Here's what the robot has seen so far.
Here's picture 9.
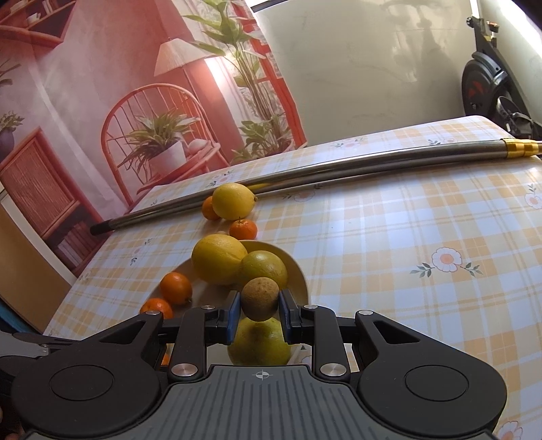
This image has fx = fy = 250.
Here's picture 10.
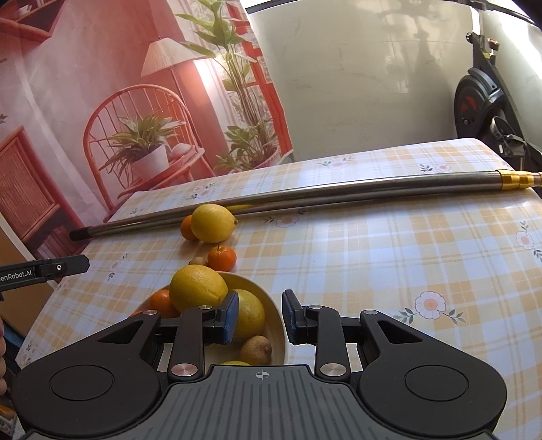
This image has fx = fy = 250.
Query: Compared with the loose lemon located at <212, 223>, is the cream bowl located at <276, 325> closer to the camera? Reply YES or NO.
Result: YES
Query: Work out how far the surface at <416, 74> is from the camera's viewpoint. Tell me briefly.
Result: The camera is 93.3 centimeters from the surface at <416, 74>.
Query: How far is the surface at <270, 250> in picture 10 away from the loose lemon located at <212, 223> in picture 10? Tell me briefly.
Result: About 8.5 centimeters, straight-line.
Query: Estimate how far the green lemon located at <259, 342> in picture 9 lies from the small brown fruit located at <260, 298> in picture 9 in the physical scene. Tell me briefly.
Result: About 4.4 centimeters.
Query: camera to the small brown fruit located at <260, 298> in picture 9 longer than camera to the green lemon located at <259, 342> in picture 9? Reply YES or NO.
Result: NO
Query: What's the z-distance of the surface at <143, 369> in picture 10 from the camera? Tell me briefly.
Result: It's 5.4 centimeters away.
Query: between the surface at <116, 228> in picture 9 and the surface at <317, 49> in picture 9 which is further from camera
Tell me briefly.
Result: The farther one is the surface at <317, 49> in picture 9.
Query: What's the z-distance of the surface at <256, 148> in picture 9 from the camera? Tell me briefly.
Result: I'd estimate 107.5 centimeters.
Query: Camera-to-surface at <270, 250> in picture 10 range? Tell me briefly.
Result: About 31.3 centimeters from the camera.
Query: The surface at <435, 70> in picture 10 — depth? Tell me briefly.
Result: Depth: 87.3 centimeters.
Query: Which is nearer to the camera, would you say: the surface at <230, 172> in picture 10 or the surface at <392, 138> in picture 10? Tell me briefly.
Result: The surface at <230, 172> in picture 10 is in front.
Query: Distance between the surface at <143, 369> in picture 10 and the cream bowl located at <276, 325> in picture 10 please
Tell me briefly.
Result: About 16.1 centimeters.
